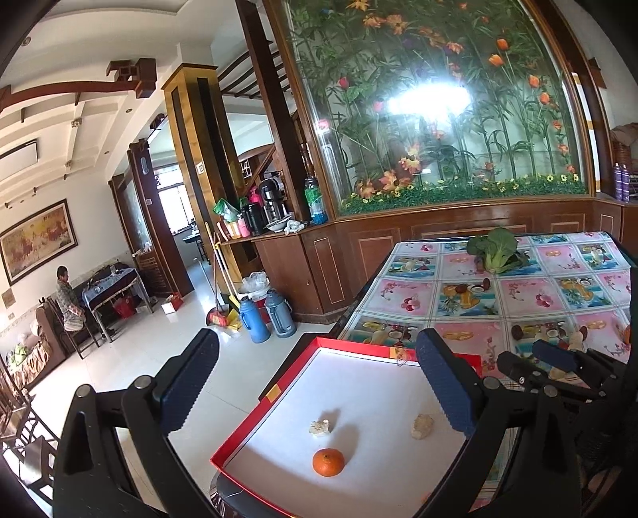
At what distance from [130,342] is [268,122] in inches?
111.18

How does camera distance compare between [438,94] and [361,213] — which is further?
[361,213]

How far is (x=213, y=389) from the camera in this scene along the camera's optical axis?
1.356m

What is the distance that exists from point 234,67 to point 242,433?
11.916 ft

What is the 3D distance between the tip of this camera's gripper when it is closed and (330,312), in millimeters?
1685

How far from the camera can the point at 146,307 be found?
3.093m

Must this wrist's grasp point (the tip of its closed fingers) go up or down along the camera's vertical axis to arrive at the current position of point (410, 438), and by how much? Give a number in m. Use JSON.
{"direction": "down", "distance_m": 0.160}

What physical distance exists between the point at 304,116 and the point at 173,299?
9.089 feet

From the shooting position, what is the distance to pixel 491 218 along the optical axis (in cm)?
108.7

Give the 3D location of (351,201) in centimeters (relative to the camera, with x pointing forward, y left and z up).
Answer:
(154.4, -23.1, 39.5)

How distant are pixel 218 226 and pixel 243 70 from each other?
8.204 feet

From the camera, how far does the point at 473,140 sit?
104.9 centimetres

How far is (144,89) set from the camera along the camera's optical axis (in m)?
1.314

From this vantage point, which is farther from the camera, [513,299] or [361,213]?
[361,213]

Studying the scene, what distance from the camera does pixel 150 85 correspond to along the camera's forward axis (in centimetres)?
134.9

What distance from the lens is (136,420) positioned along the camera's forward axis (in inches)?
1.73

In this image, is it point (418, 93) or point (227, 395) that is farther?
point (227, 395)

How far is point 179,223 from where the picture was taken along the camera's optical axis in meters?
4.411

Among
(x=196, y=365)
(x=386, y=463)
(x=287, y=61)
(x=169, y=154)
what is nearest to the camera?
(x=196, y=365)

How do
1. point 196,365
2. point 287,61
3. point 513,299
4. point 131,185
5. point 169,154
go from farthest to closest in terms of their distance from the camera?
point 169,154 → point 131,185 → point 287,61 → point 513,299 → point 196,365

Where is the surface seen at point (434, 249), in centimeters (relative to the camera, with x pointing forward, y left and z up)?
(66.5, -35.0, 3.9)

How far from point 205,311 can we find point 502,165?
3020mm

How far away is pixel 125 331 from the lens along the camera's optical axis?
99.93 inches

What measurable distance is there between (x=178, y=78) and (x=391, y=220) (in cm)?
232.4

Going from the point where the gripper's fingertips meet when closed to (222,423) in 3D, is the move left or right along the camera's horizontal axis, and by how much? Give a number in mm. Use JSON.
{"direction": "left", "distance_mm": 516}

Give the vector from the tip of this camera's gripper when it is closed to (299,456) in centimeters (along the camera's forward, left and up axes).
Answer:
(8.6, 1.9, -18.7)

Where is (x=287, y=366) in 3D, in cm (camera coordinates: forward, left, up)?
(74.2, 9.2, -33.5)
